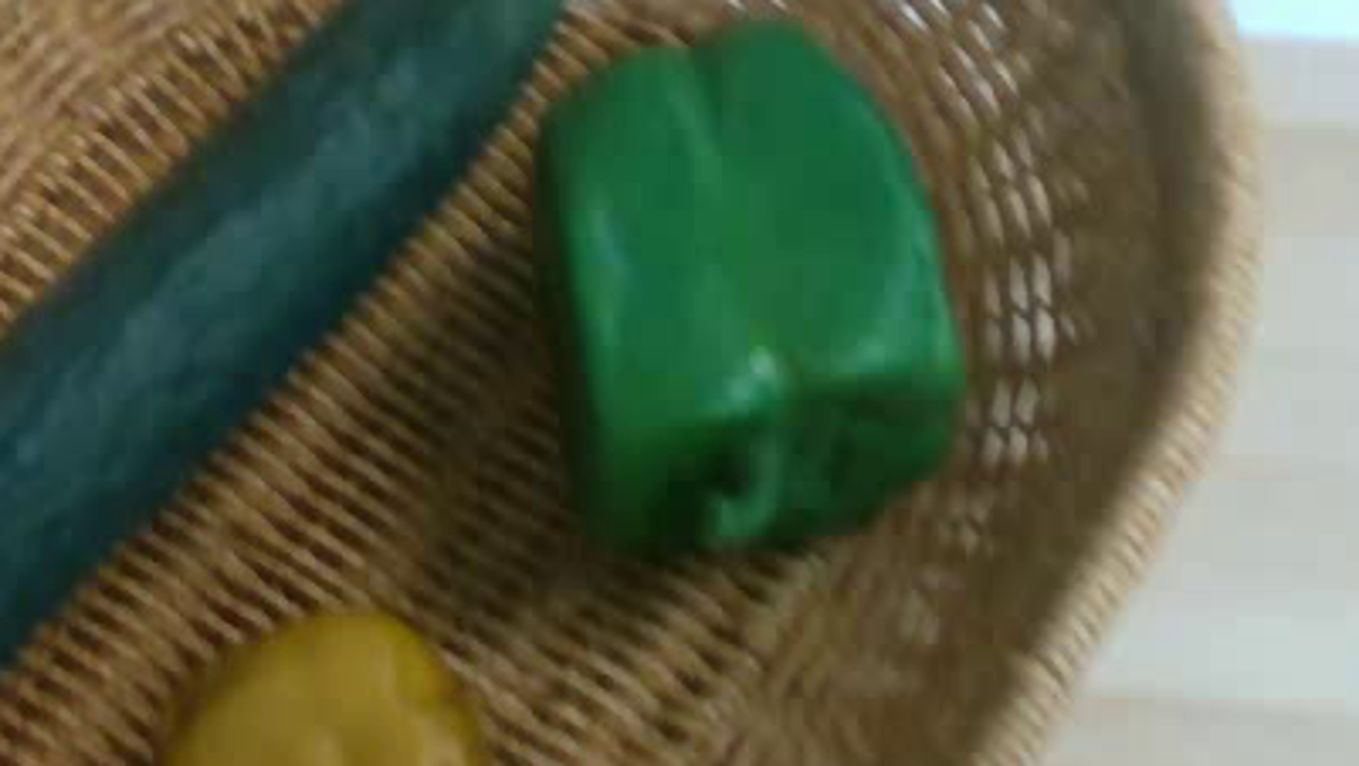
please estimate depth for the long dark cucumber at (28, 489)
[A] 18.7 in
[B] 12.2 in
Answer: B
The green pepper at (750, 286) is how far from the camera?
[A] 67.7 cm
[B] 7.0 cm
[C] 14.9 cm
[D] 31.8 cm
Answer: D
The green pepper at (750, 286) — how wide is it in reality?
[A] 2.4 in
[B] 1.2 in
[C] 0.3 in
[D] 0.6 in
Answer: A
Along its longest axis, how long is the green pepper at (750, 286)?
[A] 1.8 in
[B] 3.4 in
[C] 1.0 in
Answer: B
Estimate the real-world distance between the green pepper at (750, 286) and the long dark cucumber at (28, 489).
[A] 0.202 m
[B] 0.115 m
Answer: B
